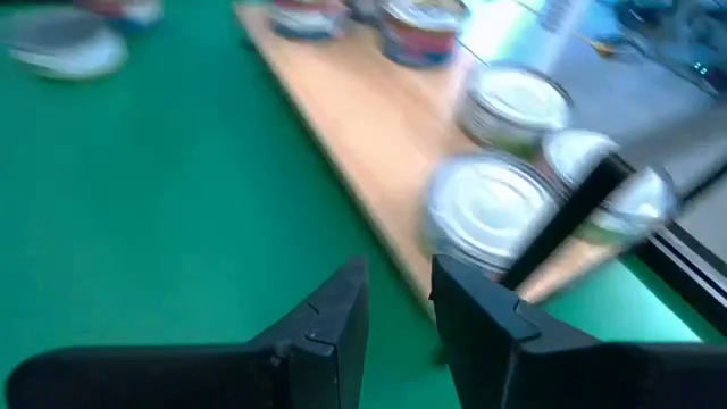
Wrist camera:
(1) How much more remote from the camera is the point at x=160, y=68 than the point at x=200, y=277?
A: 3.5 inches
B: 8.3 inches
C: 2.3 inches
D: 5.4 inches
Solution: D
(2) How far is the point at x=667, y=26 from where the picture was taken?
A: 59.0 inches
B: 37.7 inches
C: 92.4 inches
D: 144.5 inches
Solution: C
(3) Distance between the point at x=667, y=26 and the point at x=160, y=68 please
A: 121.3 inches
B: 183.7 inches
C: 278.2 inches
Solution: A
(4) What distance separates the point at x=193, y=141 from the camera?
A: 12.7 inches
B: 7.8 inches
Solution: A
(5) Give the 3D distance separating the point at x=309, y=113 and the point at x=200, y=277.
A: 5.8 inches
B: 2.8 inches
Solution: A
